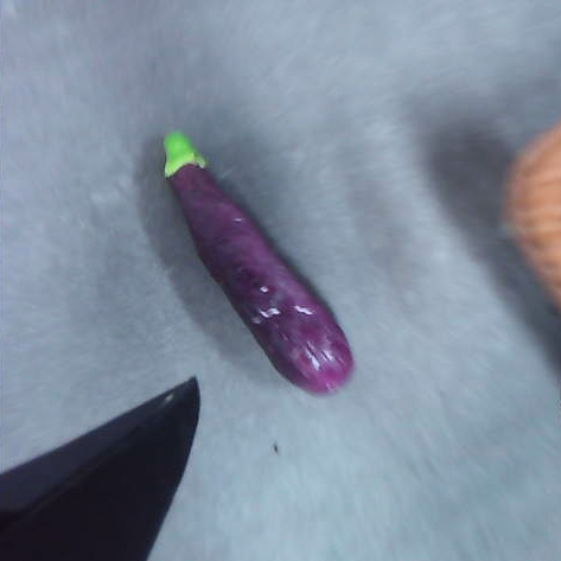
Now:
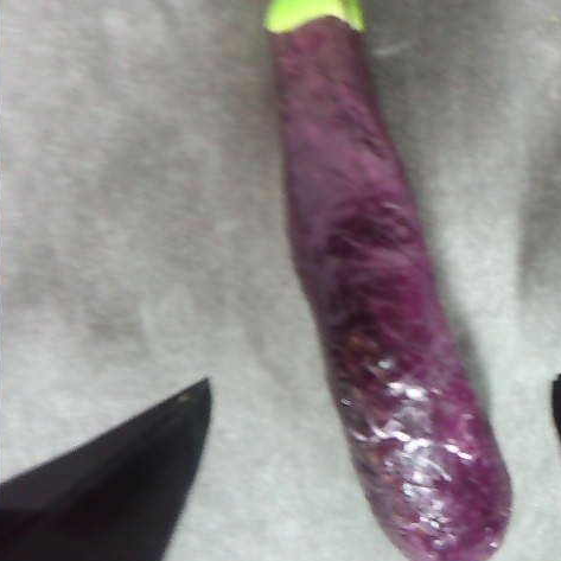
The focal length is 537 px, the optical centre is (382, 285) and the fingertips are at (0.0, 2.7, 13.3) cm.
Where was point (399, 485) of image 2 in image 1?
[284, 337]
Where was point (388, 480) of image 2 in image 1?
[278, 337]
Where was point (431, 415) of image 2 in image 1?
[286, 297]
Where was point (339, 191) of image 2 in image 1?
[213, 221]
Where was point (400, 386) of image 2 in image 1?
[265, 287]
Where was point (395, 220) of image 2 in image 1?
[240, 224]
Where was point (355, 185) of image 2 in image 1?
[219, 216]
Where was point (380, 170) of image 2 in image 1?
[228, 208]
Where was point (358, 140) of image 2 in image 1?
[215, 200]
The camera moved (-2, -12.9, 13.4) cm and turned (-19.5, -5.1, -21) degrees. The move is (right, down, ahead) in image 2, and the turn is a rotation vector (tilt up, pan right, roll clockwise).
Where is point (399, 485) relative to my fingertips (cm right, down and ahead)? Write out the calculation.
Same point in image 1: (284, 337)
Lens distortion: small
With the camera's turn undone = (284, 337) rotated by (19.5, 5.1, 21) degrees = (351, 125)
Disparity in y = 125 − 485 = -360 px
Pixels from centre = 125 − 285 = -160 px
Depth = (focal length × move down − pixels from centre × move ahead) / disparity = (537 × (-12.9) − (-160) × 13.4) / (-360) = (-6927.3 − (-2144)) / (-360) = -4783.3 / (-360) = 13.3 cm
Right of the camera = (x − centre x) × depth / focal length = (399 − 382) × 13.3 / 537 = 0.4 cm
Down from the camera = (y − centre y) × depth / focal length = (485 − 285) × 13.3 / 537 = 5.0 cm
Offset = (right, down, depth) − fingertips = (0.4, 5.0, 13.3) − (0.0, 2.7, 13.3) = (0.4, 2.3, 0.0) cm
Would closing now pinch that exact spot? no
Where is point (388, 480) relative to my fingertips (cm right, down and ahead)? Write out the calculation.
Same point in image 1: (278, 337)
Lens distortion: small
With the camera's turn undone = (278, 337) rotated by (19.5, 5.1, 21) degrees = (345, 122)
Disparity in y = 122 − 480 = -358 px
Pixels from centre = 122 − 285 = -163 px
Depth = (focal length × move down − pixels from centre × move ahead) / disparity = (537 × (-12.9) − (-163) × 13.4) / (-358) = (-6927.3 − (-2184.2)) / (-358) = -4743.1 / (-358) = 13.2 cm
Right of the camera = (x − centre x) × depth / focal length = (388 − 382) × 13.2 / 537 = 0.1 cm
Down from the camera = (y − centre y) × depth / focal length = (480 − 285) × 13.2 / 537 = 4.8 cm
Offset = (right, down, depth) − fingertips = (0.1, 4.8, 13.2) − (0.0, 2.7, 13.3) = (0.1, 2.1, -0.1) cm
Would closing now pinch that exact spot? no
